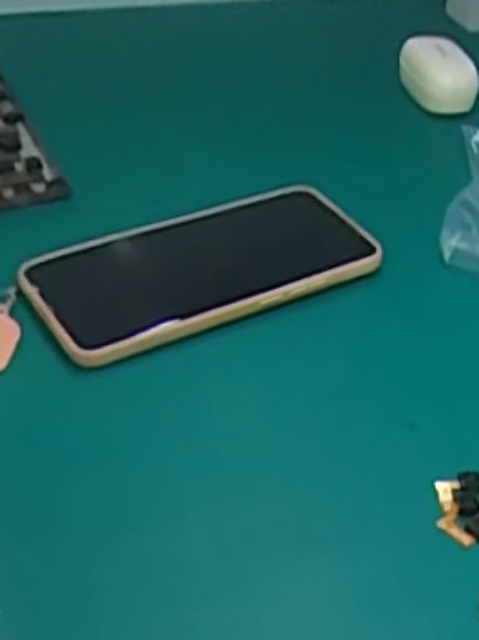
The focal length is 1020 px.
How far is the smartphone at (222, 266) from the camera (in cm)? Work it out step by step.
Edge pixels: (44, 325), (364, 228)
Actual size across the line of sight ~ 16.0 cm
Size in pixels = sqrt((364 - 44)**2 + (325 - 228)**2) = 334 px
Distance from the camera = focal length * actual size / size in pixels = 1020 * 16.0 / 334 = 48.9 cm
